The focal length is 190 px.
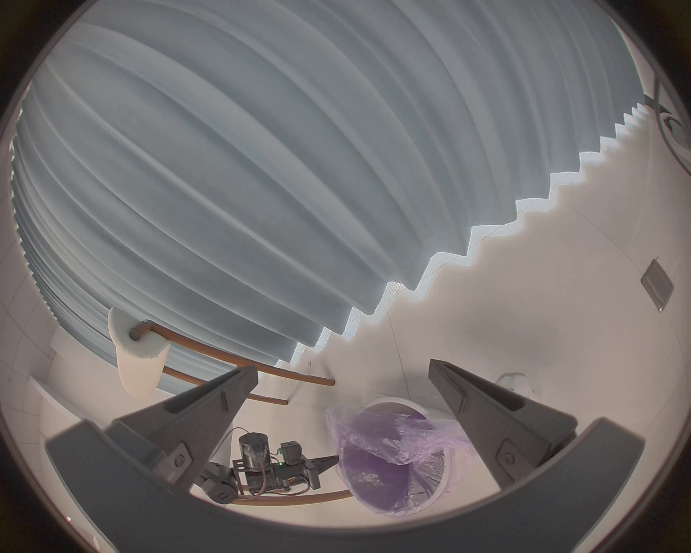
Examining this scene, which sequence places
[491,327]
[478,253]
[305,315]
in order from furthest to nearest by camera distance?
1. [305,315]
2. [478,253]
3. [491,327]

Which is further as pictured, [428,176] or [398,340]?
[398,340]

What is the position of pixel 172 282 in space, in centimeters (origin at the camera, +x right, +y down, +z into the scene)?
(-70.4, 2.5, 59.5)

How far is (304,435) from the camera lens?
24.03 inches

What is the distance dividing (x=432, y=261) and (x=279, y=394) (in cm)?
97.9

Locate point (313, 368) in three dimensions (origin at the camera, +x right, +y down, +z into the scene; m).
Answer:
(-0.141, 0.410, 0.780)

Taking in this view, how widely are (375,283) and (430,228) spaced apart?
11.23 inches

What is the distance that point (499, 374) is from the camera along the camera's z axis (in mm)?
351

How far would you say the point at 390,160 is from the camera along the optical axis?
396mm

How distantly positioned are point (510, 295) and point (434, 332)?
0.258m

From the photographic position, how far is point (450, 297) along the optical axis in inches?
22.17

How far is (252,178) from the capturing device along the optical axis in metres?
0.413

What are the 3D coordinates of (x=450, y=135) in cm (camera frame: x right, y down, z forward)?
(25.3, -33.8, 34.7)

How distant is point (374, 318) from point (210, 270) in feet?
2.142

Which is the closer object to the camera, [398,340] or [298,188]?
[298,188]

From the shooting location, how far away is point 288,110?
317mm

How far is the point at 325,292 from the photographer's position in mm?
708

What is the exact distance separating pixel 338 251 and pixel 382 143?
0.342 meters

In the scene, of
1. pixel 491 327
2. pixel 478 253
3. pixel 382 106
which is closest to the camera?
pixel 382 106

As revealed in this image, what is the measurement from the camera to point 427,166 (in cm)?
42.1

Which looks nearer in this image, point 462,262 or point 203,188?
point 203,188

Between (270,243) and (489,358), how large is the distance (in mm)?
673

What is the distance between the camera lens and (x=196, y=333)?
0.751 meters
